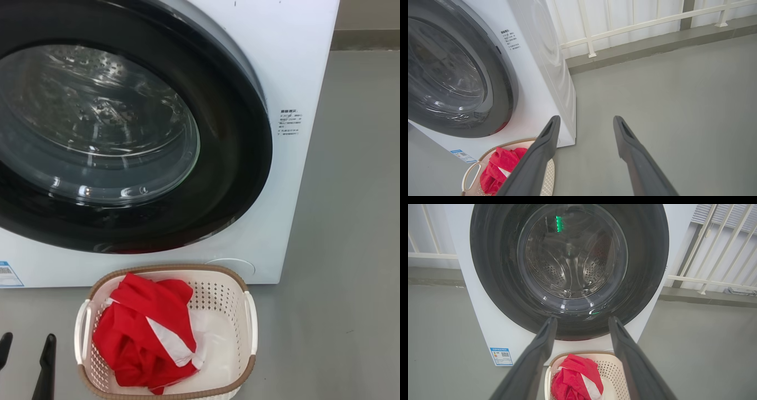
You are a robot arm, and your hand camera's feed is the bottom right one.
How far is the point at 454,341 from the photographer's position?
26.09 inches

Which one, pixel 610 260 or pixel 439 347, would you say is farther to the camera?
pixel 439 347

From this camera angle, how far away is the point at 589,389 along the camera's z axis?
42.5 centimetres

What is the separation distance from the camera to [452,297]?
91.9 centimetres

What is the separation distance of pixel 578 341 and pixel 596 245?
14.00 inches

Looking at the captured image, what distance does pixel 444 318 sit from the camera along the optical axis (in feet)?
2.55

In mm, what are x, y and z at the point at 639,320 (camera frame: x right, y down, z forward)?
(213, 84, 494)

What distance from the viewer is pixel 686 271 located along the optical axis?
1366mm

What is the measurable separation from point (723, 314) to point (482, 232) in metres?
1.75

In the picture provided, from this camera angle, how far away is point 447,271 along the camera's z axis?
1.04 meters

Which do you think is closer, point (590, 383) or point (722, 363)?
point (590, 383)

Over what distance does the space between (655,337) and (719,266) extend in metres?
1.19

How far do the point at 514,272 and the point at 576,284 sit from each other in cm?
19.0

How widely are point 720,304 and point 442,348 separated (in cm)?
219.5

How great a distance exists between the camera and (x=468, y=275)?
0.37 metres

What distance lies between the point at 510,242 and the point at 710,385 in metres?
1.00

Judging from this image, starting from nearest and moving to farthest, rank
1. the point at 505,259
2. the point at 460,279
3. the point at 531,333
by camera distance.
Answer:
the point at 505,259
the point at 531,333
the point at 460,279

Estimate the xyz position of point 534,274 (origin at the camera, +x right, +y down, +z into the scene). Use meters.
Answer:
(-0.147, -0.072, 0.413)

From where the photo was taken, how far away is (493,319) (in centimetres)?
44.1

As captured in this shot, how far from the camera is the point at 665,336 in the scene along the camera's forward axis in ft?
2.87

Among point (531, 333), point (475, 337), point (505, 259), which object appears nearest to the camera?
point (505, 259)

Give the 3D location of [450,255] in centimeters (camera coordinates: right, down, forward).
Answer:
(-101.3, -32.8, 97.1)

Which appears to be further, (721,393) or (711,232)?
(711,232)
